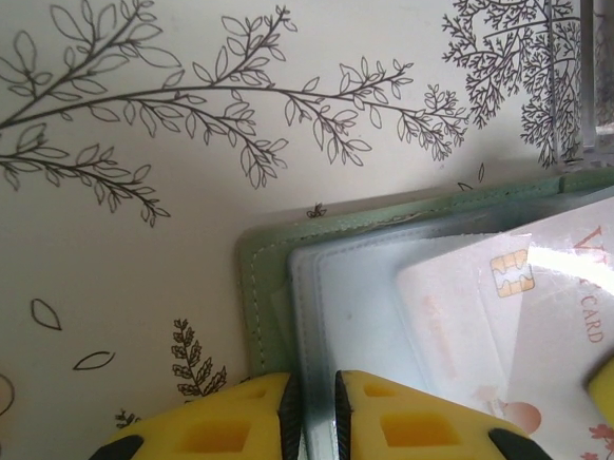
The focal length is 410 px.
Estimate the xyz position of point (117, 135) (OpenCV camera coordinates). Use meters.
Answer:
(-0.033, -0.017, 0.072)

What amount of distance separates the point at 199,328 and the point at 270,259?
0.021 m

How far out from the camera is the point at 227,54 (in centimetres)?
7.8

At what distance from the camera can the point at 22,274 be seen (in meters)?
0.069

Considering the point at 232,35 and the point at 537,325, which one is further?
the point at 537,325

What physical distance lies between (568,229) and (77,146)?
0.109m

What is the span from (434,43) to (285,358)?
3.27 inches

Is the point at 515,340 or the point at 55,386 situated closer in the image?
the point at 55,386

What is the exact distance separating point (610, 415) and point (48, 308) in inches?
5.19

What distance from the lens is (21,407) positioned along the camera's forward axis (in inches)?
2.83

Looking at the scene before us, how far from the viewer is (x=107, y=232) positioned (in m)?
0.074

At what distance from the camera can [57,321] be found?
2.84 inches

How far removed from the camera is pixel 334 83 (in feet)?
0.294

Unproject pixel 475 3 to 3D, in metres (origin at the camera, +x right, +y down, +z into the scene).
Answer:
(0.042, -0.057, 0.104)

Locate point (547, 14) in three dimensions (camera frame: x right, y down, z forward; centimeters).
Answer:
(6.8, -6.1, 11.6)

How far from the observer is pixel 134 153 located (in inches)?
2.90

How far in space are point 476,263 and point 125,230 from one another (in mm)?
78

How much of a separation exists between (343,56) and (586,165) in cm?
9.7

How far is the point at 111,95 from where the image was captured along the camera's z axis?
7.1 cm

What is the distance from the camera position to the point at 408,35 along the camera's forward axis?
96 millimetres

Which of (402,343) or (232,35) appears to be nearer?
(232,35)
